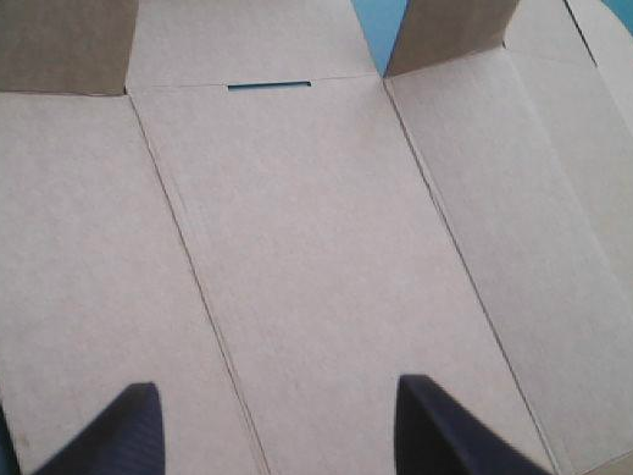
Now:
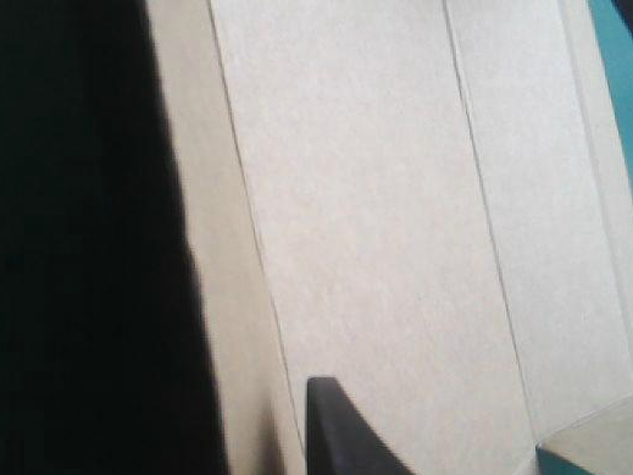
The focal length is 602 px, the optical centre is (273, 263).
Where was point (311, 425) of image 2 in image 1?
on the gripper
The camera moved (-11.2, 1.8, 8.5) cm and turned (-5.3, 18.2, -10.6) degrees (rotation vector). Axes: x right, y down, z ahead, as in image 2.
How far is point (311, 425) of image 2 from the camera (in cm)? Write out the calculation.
In image 1: it moves with the camera, so can't triangulate
Depth ≈ 10.2 cm
